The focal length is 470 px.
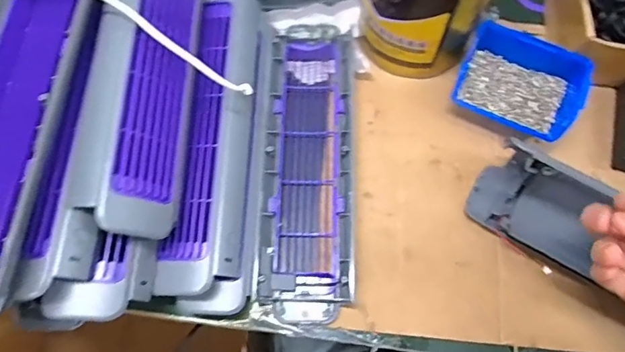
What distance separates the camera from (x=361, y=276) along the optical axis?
414 mm

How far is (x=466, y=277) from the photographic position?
415 mm

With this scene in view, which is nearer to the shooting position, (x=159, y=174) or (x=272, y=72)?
(x=159, y=174)

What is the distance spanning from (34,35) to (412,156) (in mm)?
345

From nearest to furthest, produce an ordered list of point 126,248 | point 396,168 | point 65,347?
point 126,248
point 396,168
point 65,347

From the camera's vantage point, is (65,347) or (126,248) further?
(65,347)

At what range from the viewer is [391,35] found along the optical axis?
43.2 centimetres

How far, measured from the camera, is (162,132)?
1.208ft

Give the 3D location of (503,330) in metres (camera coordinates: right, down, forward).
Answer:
(0.163, 0.132, 0.400)

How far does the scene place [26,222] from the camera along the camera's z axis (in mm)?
315

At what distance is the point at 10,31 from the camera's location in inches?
14.52

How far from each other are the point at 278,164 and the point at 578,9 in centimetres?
31.1

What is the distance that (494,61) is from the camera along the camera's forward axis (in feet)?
1.52

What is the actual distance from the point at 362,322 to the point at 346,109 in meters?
0.19

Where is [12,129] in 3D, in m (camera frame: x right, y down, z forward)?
(-0.235, -0.037, 0.367)

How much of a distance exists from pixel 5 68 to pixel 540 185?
0.46 m

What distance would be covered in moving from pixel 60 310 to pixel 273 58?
286mm

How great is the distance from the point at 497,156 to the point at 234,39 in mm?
271

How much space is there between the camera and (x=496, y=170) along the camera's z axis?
43.8 centimetres

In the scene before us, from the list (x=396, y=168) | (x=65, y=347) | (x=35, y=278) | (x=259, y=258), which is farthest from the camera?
(x=65, y=347)

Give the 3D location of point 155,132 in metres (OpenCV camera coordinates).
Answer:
(-0.122, -0.034, 0.363)

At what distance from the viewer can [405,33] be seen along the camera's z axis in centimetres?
42.4
